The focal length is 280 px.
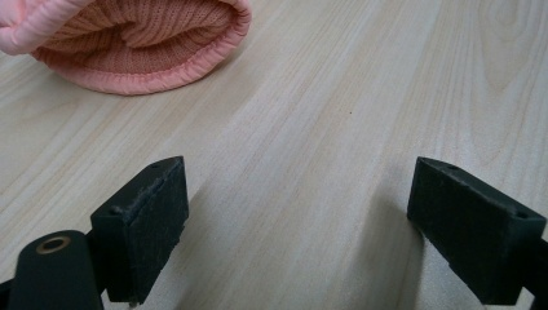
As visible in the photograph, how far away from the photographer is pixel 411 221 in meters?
0.101

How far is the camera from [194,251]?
0.318 ft

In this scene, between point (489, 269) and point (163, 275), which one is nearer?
point (489, 269)

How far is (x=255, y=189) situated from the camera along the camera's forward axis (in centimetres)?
10.8

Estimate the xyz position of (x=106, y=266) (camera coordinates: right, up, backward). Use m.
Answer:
(-0.036, -0.024, -0.060)

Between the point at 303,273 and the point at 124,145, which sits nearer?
the point at 303,273

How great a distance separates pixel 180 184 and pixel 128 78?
6.9 cm

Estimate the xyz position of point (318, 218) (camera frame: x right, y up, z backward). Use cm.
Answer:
(1.6, -2.3, -10.3)

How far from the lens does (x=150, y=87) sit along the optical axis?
124mm

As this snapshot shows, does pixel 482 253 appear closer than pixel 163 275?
Yes

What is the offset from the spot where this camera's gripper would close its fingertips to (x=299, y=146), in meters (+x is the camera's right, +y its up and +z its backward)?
(0.001, 0.011, -0.003)

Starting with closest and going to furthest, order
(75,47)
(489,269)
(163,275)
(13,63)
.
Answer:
1. (489,269)
2. (163,275)
3. (75,47)
4. (13,63)

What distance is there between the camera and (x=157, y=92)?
0.419 feet

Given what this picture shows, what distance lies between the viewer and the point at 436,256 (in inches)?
3.82

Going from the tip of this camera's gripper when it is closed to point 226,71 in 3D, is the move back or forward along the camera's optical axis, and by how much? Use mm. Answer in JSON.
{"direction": "forward", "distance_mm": 22}

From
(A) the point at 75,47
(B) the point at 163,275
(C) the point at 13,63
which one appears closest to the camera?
(B) the point at 163,275

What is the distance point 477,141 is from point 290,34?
4.03 inches

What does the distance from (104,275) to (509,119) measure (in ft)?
0.528

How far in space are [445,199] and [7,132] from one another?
166 millimetres

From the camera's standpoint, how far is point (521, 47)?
145 millimetres

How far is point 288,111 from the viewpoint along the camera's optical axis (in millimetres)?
125

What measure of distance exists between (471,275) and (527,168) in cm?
7.5

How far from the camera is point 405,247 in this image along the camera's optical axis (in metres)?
0.098

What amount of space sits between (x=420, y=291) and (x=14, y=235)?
0.141m

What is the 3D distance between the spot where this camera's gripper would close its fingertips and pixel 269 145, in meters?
0.017

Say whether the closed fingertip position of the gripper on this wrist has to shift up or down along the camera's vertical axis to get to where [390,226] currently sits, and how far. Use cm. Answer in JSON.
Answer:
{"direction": "down", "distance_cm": 1.9}

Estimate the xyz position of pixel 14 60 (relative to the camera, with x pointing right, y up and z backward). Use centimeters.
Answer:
(-12.8, 4.7, -13.7)
